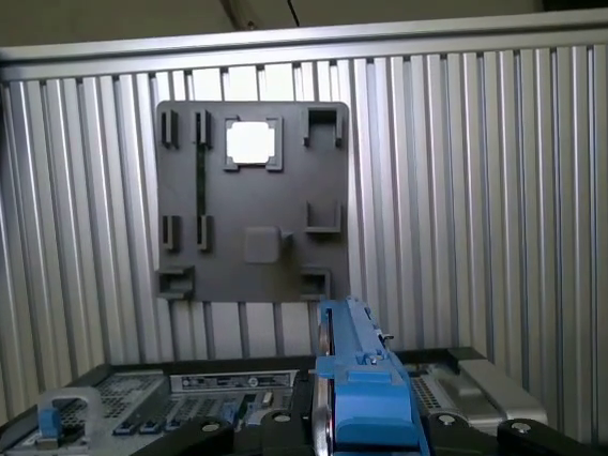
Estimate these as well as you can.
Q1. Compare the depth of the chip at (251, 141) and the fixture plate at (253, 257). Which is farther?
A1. chip

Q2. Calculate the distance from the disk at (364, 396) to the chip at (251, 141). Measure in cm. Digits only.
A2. 37.5

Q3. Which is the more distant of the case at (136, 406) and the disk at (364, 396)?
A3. case

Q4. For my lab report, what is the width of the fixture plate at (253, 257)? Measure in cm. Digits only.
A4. 20.3

